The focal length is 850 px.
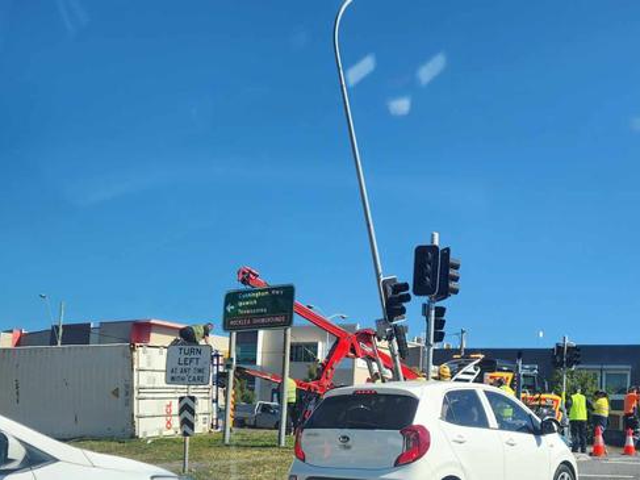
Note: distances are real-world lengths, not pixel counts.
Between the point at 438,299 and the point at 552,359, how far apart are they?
495 inches

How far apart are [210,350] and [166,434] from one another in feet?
39.3

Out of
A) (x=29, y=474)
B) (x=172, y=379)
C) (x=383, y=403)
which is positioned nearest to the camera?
(x=29, y=474)

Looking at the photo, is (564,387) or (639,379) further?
(639,379)

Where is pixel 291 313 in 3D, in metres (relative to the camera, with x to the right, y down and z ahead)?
(-0.72, 1.83, 21.13)

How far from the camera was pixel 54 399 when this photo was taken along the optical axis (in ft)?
83.4

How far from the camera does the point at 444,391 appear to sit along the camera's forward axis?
898 cm

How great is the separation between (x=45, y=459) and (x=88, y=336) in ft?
238

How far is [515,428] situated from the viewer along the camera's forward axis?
960 centimetres

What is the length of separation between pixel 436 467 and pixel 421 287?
814 centimetres

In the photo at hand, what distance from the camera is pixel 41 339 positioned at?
76705mm

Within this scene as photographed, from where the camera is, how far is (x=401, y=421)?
27.6 ft

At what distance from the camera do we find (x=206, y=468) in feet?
49.0

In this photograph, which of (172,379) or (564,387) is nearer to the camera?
(172,379)

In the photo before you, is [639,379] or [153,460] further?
[639,379]

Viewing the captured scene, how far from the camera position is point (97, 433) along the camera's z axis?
943 inches

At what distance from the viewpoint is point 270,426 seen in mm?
41792

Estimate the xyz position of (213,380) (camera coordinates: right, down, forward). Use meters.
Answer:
(-3.46, 4.58, 27.73)

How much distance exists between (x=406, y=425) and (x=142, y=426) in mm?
16595

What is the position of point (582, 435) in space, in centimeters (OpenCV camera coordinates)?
(661, 492, 2120)

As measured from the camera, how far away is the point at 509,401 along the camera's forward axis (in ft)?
32.5

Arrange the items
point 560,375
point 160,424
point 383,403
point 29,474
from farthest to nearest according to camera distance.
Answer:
point 560,375, point 160,424, point 383,403, point 29,474

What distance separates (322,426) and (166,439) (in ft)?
47.8
